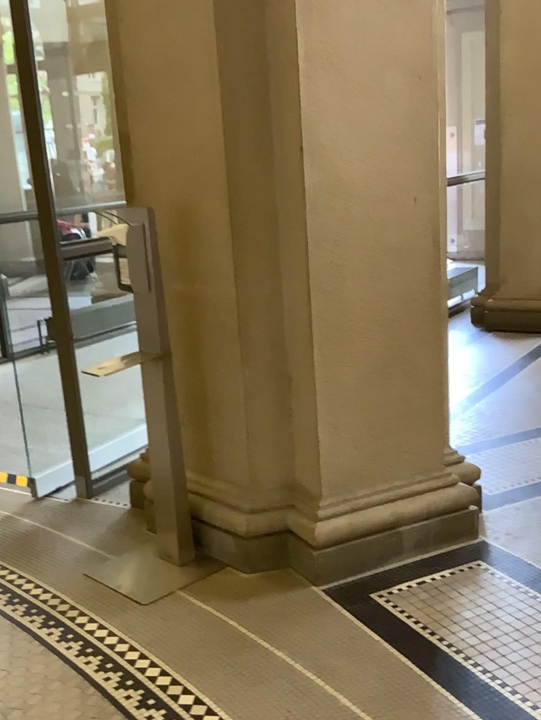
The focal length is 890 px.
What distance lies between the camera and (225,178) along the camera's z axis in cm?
307

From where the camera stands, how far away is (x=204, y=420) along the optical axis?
3412 mm

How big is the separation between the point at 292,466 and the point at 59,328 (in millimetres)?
1431

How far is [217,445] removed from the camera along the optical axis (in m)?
3.35

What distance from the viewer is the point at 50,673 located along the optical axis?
8.73ft

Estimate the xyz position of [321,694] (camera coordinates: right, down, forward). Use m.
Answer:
(0.14, 0.95, 2.48)

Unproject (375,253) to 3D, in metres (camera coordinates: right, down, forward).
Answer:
(0.36, -0.37, 3.10)

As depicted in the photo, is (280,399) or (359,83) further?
(280,399)

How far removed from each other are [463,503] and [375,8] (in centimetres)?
180

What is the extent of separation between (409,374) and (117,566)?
1.33 meters

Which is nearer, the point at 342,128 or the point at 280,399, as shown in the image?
the point at 342,128

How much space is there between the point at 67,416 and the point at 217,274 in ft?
4.09

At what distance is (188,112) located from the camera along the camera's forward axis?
3085mm

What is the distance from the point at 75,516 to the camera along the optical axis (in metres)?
3.92

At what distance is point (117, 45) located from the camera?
330 centimetres

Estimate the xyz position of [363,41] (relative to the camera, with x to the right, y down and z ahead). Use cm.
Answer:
(30, -103, 292)

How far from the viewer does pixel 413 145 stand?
3129 mm

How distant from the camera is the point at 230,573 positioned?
10.7 ft

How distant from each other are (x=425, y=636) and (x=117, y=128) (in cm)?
215

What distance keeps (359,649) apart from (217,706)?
496 millimetres
